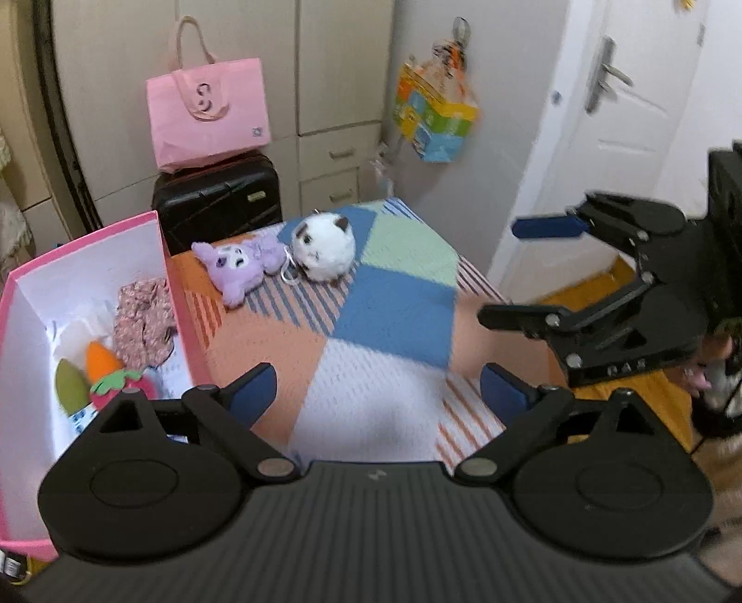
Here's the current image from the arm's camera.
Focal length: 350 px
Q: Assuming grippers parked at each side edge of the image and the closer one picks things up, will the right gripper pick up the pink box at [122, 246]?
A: no
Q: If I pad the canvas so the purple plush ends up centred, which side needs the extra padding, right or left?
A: left
